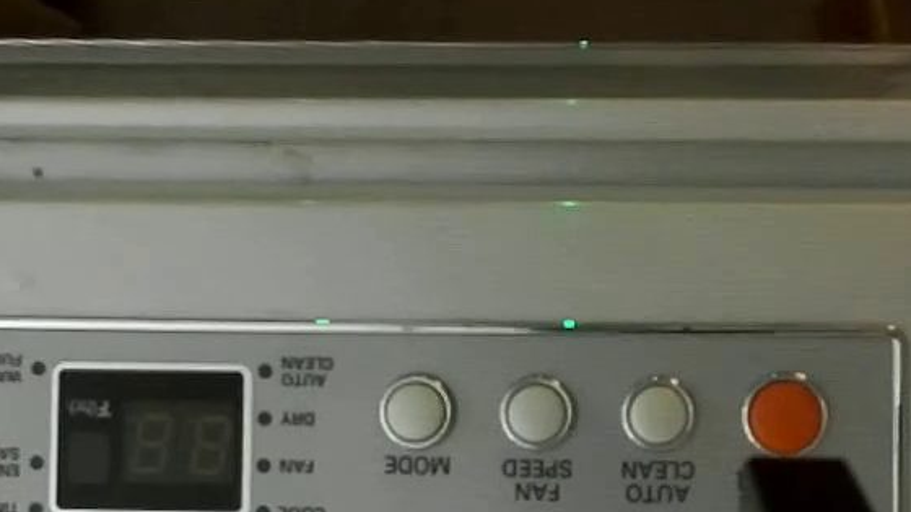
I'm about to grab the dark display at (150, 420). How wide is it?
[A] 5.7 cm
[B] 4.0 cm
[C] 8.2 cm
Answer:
[B]
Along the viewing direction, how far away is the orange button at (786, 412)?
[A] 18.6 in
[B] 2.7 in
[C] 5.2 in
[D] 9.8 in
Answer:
[D]
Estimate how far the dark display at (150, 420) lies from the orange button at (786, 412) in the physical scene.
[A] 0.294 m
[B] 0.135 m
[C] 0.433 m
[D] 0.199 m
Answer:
[B]
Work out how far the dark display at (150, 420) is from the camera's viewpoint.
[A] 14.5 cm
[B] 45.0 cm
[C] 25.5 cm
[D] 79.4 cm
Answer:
[C]
